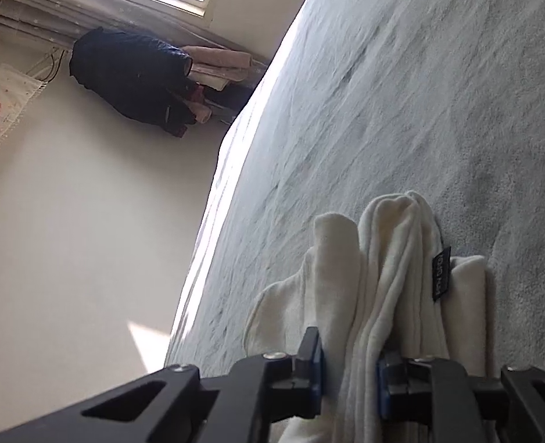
Query: Say which is nearer to the lens: pixel (133, 17) or pixel (482, 104). Answer in a sentence.
Result: That's pixel (482, 104).
Query: Which one is farther, camera-wise: pixel (326, 186) or pixel (93, 123)? Answer in a sentence.
Result: Pixel (93, 123) is further.
Query: Tell me how far into the scene pixel (11, 58) sits, measured from the camera. Tell me briefly.
Result: Roughly 8.6 feet.
Query: Could you check if pixel (93, 132) is closer to the camera than 3 feet? Yes or no?
Result: No
Query: I'd like the distance from the camera to pixel (187, 180). Tell me briefly.
Result: Somewhere near 8.9 feet.
Query: Between pixel (93, 123) and pixel (187, 180), what's the distance? Tell me briefly.
Result: About 2.5 feet apart.
